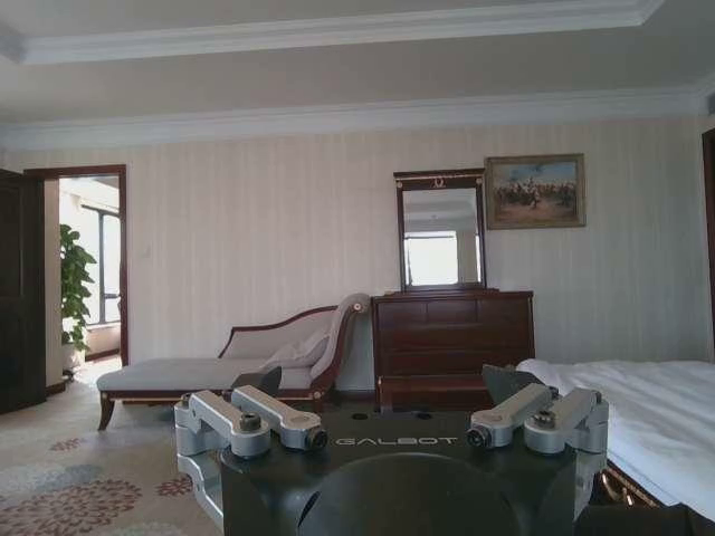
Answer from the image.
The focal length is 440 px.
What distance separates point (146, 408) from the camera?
Looks like 352.5cm.
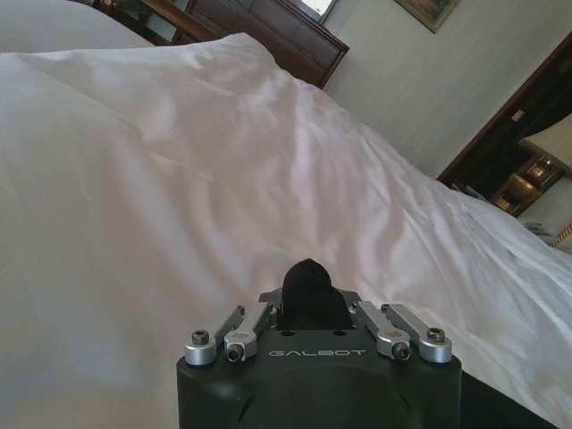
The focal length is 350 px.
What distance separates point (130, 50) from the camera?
Looks like 40.5cm.
